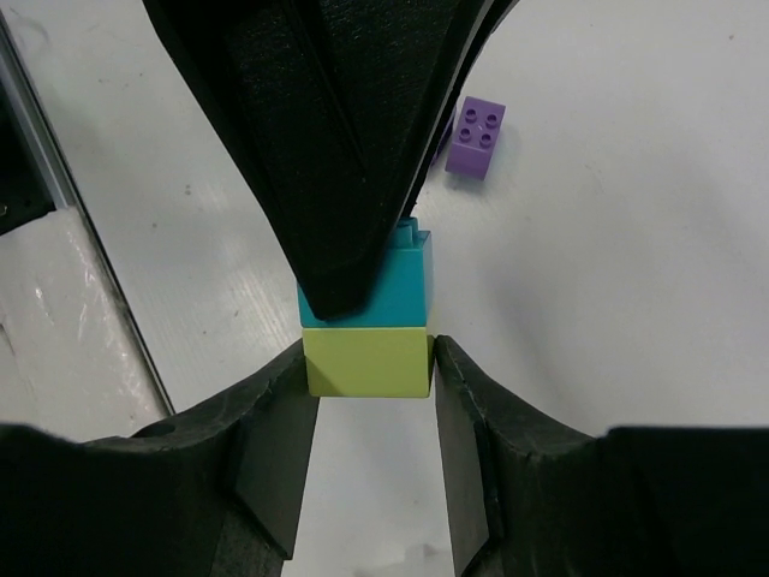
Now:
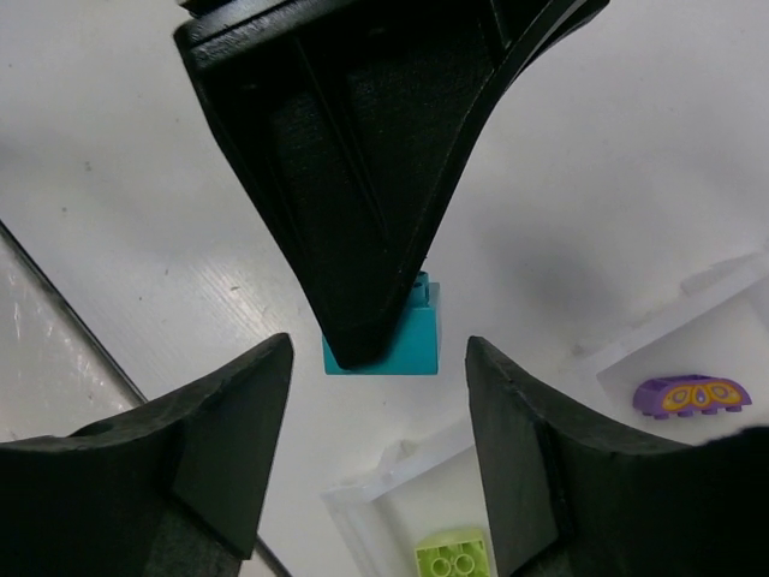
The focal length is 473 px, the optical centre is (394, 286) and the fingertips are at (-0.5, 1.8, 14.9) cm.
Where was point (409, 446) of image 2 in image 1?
[429, 552]
